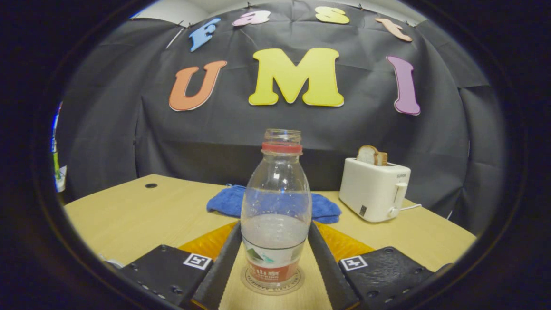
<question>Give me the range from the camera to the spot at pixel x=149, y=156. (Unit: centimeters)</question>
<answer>69.6</answer>
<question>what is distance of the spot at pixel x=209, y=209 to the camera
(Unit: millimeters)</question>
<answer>348</answer>
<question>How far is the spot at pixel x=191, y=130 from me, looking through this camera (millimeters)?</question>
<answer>618</answer>
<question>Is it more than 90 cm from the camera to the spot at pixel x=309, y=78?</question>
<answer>Nope</answer>
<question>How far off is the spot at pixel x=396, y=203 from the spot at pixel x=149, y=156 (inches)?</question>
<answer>46.0</answer>
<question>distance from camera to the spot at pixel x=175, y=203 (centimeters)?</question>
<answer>36.5</answer>
